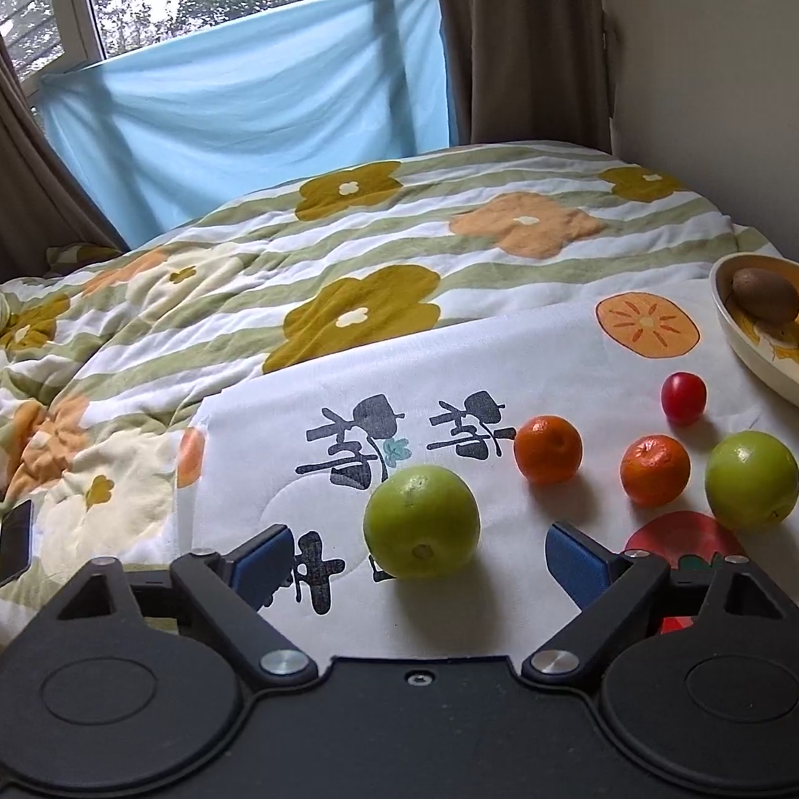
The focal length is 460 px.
Suppose a haze effect is added that grows stronger toward the bottom of the picture; which of the green round fruit seen at (422, 514) or the brown kiwi looks hazier?

The green round fruit

If a torch held at the camera lights two identical objects, which ends up lit more weakly, the green round fruit seen at (422, 514) or the brown kiwi?

The brown kiwi

Cropping away the upper part of the picture bit by bit, which of the tangerine seen at (654, 470) or the brown kiwi is the last to remain?

The tangerine

When the brown kiwi is dragged toward the photo's centre, which side of it leads, right or left?

Left

Does nudging the brown kiwi on its right side, as the camera sees it, move it closer or farther, relative to the green round fruit seen at (422, 514)?

Closer

If you guide a person sharing the camera's view toward the tangerine seen at (654, 470) by clock directions, with 12 straight ahead, is it closer to 3 o'clock or 9 o'clock?

3 o'clock

